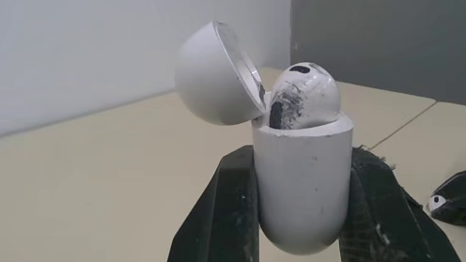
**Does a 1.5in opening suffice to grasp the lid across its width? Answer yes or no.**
Yes

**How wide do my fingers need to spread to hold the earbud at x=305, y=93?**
About 0.5in

